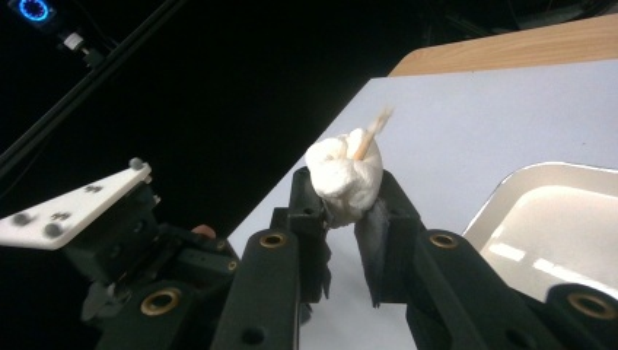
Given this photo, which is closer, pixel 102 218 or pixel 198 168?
pixel 102 218

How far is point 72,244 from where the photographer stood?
16.3 cm

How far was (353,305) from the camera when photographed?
0.269 meters

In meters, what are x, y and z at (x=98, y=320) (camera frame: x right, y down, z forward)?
(-0.120, 0.083, 0.180)

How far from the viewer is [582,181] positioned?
0.207 m

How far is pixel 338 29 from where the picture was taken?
115.4 centimetres

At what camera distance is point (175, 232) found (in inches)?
8.12

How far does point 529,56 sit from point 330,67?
2.821 feet

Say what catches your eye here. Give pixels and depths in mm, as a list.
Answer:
- garlic bulb (346, 175): 89 mm

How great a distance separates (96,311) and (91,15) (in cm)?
98.3

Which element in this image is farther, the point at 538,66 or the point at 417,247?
the point at 538,66

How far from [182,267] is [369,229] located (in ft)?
0.463

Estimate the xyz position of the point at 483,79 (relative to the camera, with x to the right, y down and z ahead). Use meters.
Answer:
(0.199, -0.108, 0.358)

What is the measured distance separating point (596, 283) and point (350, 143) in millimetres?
180

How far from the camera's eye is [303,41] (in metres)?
1.099

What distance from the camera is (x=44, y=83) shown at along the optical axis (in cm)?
85.8

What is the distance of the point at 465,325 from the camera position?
51mm
